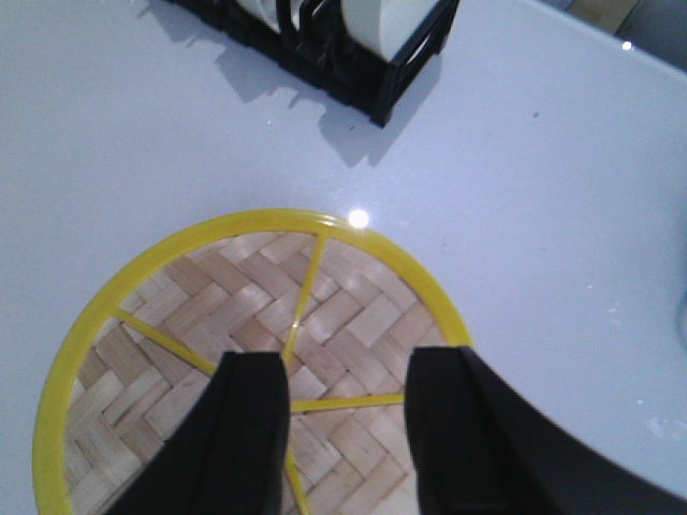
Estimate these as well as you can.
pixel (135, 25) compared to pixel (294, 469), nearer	pixel (294, 469)
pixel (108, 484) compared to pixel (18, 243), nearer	pixel (108, 484)
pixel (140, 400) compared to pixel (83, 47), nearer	pixel (140, 400)
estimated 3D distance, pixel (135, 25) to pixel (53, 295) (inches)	10.8
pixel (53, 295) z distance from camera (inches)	16.1
